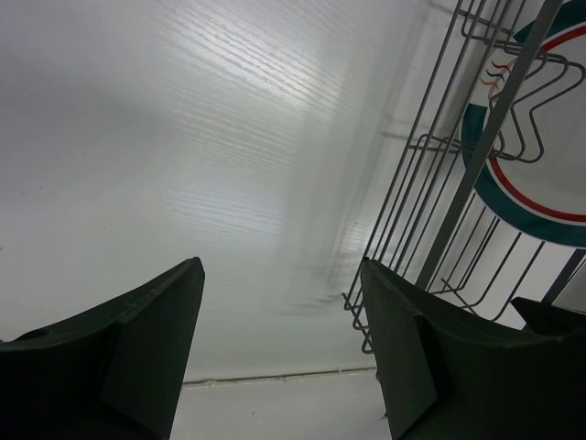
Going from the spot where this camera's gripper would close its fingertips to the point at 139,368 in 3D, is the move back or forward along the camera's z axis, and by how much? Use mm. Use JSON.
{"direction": "back", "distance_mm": 62}

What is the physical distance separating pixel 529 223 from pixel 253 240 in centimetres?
26.5

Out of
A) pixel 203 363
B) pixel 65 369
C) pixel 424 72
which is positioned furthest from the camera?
pixel 203 363

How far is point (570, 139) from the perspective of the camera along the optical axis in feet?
1.039

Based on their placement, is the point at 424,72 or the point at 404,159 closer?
the point at 424,72

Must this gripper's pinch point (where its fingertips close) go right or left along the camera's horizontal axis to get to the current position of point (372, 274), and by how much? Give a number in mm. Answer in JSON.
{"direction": "right", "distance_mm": 33}

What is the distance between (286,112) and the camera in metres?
0.274

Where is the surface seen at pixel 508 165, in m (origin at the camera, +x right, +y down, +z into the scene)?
(0.208, -0.054, 0.348)

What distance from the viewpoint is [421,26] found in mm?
287

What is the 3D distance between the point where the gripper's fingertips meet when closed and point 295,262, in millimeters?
211

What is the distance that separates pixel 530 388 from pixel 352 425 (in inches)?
25.79

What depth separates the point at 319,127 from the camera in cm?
29.3

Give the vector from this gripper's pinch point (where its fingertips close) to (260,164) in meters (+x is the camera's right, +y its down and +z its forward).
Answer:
(-0.022, -0.063, 0.137)

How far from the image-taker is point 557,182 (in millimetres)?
328

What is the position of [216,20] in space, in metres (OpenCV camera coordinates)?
(-0.050, -0.125, 0.223)

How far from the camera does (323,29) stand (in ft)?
0.835

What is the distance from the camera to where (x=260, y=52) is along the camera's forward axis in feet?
0.801

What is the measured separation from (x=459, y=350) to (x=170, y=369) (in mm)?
85

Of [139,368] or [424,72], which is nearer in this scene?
[139,368]

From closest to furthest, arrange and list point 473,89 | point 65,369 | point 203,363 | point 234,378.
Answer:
point 65,369 → point 473,89 → point 203,363 → point 234,378

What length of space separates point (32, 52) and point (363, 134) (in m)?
0.238

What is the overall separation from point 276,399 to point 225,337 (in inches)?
6.02

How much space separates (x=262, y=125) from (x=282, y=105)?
2.1 cm

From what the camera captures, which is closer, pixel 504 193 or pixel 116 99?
pixel 116 99

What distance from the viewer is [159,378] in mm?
100

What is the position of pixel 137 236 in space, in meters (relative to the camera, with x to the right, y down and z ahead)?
(-0.121, 0.012, 0.272)

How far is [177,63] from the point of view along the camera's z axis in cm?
22.5
